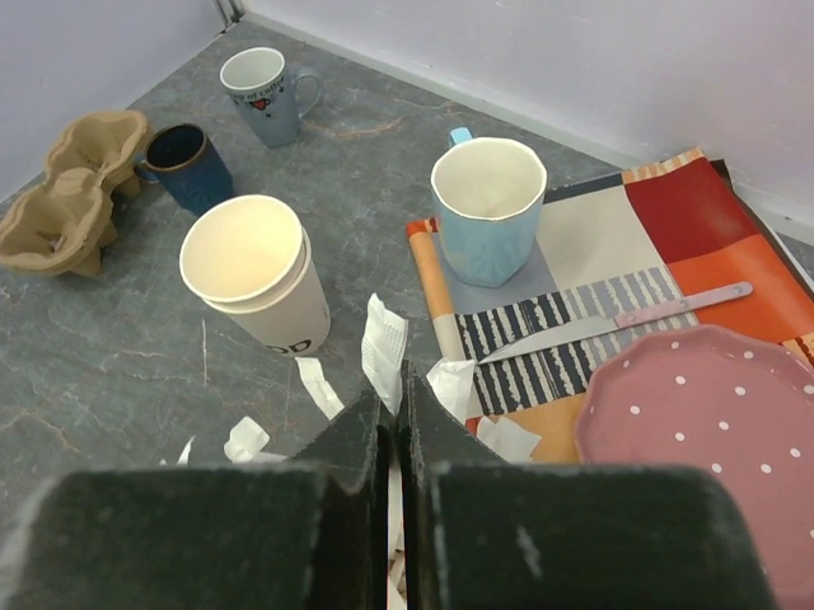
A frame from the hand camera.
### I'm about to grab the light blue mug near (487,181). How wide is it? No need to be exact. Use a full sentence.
From the image, the width of the light blue mug near (487,181) is estimated at 3 inches.

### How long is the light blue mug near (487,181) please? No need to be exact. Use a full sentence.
The true length of the light blue mug near (487,181), not its pixel size, is 5 inches.

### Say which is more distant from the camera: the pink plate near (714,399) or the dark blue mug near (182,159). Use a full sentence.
In terms of distance to the camera, between the pink plate near (714,399) and the dark blue mug near (182,159) the larger belongs to the dark blue mug.

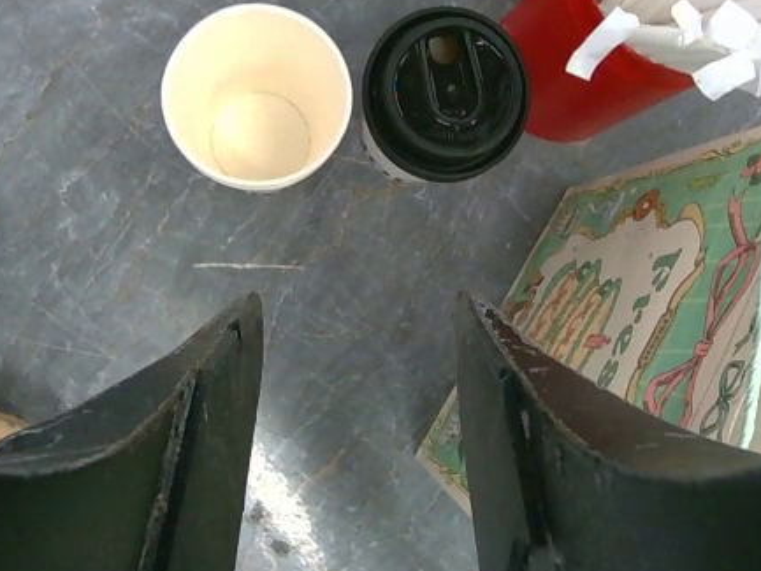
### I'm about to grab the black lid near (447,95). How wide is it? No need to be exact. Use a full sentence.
From the image, the width of the black lid near (447,95) is estimated at 3 inches.

